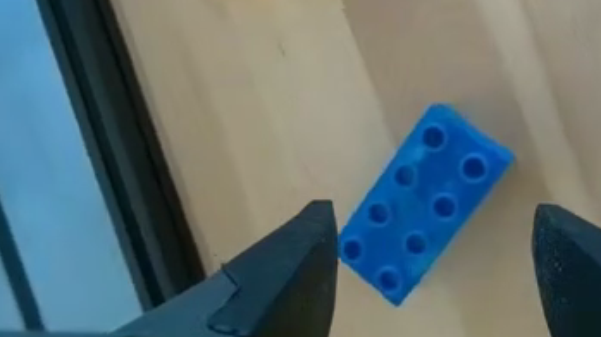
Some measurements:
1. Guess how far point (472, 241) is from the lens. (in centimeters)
19 centimeters
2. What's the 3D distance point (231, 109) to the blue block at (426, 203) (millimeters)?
94 millimeters
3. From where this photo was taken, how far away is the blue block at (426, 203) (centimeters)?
18 centimeters
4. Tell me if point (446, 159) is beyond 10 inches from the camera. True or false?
False
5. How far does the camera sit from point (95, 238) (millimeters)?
271 millimeters
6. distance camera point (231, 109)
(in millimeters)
235 millimeters
